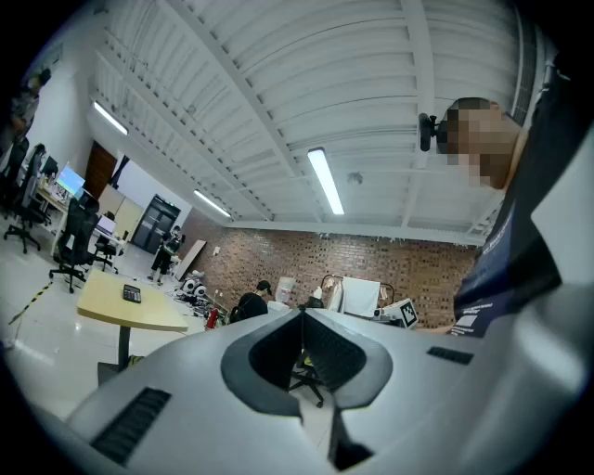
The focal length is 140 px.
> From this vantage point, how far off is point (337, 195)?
183.5 cm
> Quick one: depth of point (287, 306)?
245.7 cm
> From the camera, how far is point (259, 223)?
401.4 cm
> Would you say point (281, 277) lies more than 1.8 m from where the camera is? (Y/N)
Y
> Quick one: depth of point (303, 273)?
272.9 cm
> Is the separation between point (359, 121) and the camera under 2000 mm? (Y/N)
Y
